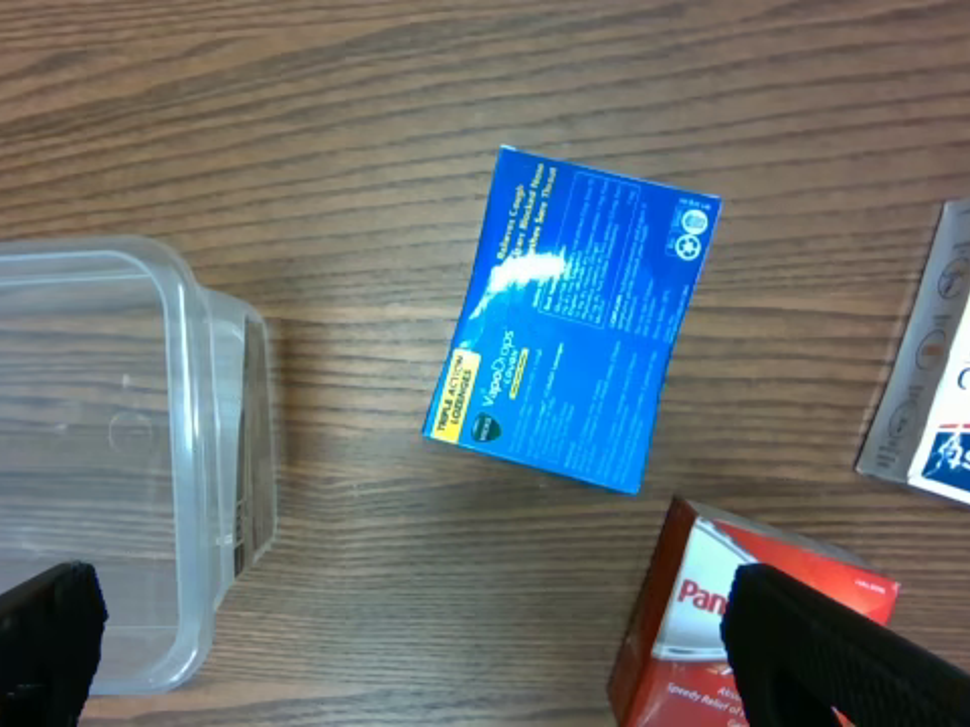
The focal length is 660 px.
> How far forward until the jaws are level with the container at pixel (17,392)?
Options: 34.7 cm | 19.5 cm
19.5 cm
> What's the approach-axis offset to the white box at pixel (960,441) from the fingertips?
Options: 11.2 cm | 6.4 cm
11.2 cm
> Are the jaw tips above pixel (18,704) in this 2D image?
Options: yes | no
yes
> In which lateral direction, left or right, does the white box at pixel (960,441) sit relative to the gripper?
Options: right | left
right
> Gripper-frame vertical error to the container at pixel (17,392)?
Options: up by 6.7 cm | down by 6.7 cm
down by 6.7 cm
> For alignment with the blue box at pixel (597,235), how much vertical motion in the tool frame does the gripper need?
Up by 1.4 cm.
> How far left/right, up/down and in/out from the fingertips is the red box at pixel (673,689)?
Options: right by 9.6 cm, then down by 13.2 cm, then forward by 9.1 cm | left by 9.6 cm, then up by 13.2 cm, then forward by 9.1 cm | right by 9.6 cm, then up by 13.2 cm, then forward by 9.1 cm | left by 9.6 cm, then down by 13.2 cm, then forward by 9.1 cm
right by 9.6 cm, then down by 13.2 cm, then forward by 9.1 cm
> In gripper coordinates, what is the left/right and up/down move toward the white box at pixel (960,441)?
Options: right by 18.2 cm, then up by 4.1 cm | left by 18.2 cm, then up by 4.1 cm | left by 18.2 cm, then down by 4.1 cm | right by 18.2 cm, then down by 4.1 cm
right by 18.2 cm, then down by 4.1 cm
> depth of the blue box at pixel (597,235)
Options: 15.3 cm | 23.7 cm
23.7 cm
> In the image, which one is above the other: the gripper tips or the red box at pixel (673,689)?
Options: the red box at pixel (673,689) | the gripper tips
the gripper tips
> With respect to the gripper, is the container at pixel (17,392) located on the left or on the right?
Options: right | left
left
